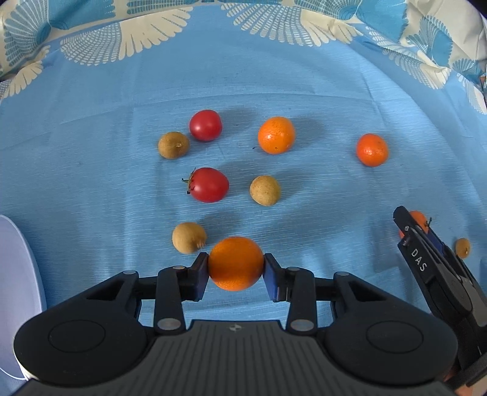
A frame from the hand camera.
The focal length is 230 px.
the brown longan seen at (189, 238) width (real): 2.8 centimetres
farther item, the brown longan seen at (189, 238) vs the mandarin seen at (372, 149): the mandarin
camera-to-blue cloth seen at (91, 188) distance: 19.3 centimetres
